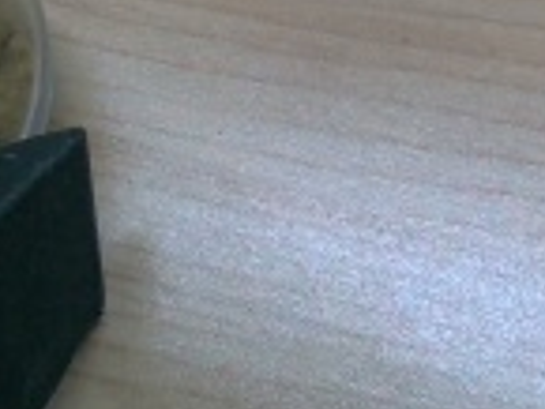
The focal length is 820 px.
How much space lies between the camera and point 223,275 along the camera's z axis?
0.135 metres

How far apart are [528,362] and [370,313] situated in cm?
2.5

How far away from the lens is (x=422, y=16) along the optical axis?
150mm

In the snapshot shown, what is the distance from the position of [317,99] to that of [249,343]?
0.146 ft

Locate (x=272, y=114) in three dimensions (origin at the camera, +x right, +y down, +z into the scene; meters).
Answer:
(0.000, -0.016, 0.146)

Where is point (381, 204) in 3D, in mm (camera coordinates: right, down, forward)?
(18, 0, 136)

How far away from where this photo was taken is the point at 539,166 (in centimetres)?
13.5

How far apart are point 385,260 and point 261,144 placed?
3.0cm

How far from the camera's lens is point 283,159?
0.465 feet

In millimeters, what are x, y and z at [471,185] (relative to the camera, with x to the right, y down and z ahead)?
(34, -3, 135)

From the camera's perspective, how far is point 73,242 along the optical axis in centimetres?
9.7

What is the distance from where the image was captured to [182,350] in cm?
13.1

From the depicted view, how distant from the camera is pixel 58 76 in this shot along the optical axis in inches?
6.08

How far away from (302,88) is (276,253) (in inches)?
1.24

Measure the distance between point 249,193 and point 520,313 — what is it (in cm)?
4.8

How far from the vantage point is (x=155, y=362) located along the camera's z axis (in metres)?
0.131

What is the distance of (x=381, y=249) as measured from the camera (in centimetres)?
13.3
